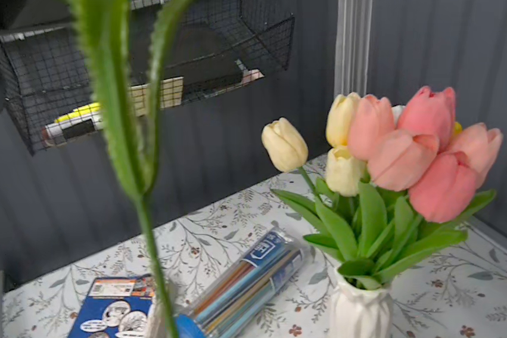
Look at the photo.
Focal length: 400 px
How broad is the coral-pink tulip at (402, 158)?
(A) 0.02 m
(B) 0.03 m
(C) 0.06 m
-> B
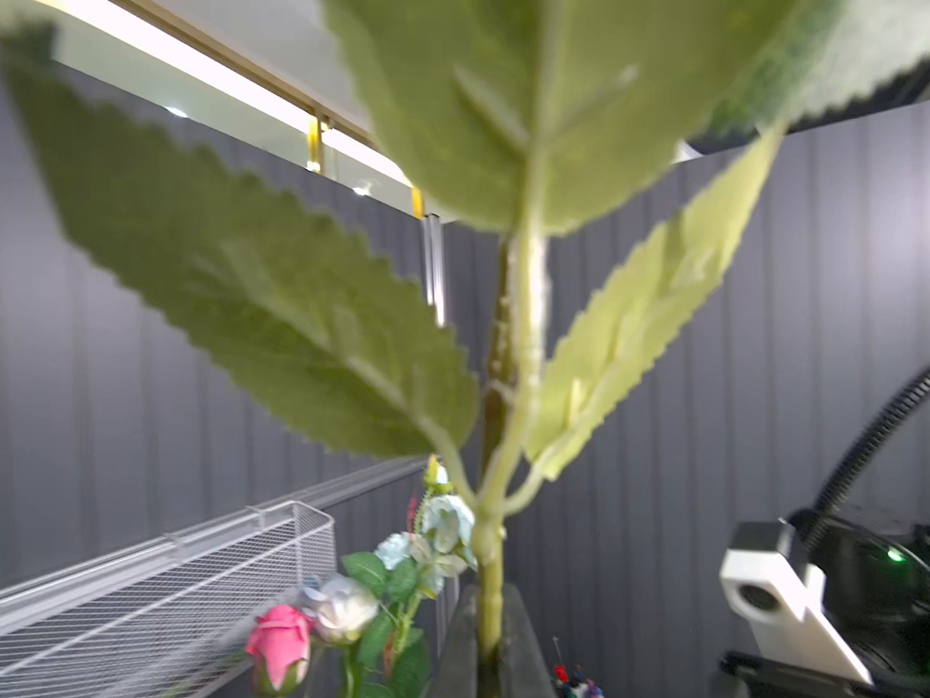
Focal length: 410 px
How broad is the pink bloom at (278, 642)?
(A) 0.08 m
(B) 0.05 m
-> B
